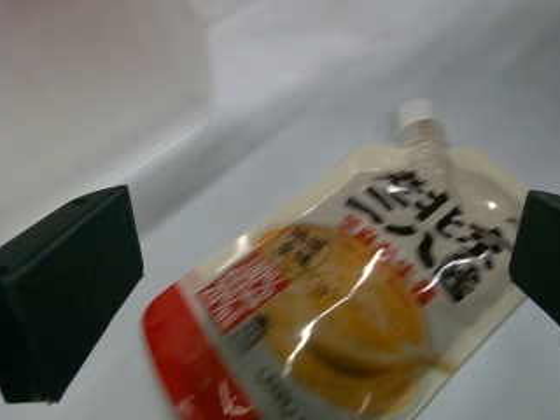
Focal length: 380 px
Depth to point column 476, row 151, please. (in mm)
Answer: I'd say 169 millimeters.
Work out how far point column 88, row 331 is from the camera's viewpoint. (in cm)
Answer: 6.6 centimeters.
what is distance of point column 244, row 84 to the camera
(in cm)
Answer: Somewhere near 22.2 centimeters.
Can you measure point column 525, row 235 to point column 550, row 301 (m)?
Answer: Best guess: 0.015 meters.
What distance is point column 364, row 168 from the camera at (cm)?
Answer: I'd say 16.6 centimeters.
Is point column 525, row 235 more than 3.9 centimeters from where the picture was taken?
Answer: Yes.
